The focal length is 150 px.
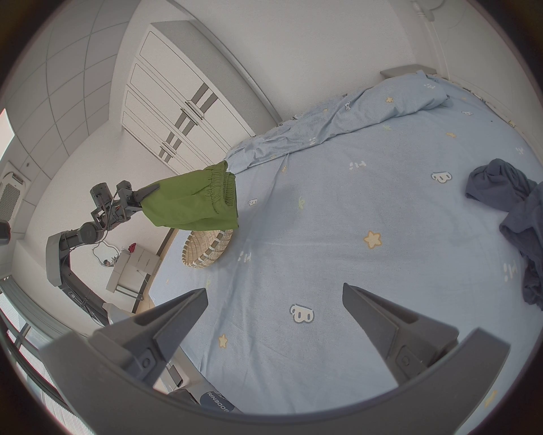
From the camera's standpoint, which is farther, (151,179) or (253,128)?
(151,179)

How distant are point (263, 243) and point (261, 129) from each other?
126.4cm

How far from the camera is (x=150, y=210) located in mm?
314

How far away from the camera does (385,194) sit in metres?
0.280

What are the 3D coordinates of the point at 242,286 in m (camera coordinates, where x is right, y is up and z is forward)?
(-0.078, -0.185, 0.373)

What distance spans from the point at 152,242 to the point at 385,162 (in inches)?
141.65

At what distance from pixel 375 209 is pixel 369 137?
314mm

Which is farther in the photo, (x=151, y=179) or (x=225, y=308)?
(x=151, y=179)

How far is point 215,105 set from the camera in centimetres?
103.6

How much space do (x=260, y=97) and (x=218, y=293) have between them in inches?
69.93

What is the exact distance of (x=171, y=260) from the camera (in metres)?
0.798

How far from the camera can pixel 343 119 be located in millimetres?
491

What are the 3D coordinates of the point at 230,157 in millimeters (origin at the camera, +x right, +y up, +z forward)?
(-318, 480, 1085)

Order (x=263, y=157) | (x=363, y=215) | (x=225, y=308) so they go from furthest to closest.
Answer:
(x=263, y=157)
(x=225, y=308)
(x=363, y=215)

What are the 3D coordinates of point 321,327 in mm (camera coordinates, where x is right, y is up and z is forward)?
(89, -193, 215)

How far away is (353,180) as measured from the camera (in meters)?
0.357

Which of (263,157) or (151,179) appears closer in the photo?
(263,157)

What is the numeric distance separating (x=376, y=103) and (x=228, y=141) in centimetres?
131.9

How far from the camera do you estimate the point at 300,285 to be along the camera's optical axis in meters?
0.287

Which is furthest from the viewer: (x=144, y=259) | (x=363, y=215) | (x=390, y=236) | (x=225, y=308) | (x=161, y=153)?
(x=144, y=259)

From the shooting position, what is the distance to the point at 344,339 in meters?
0.182

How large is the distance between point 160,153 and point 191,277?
210.4 cm

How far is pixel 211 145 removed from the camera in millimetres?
1447
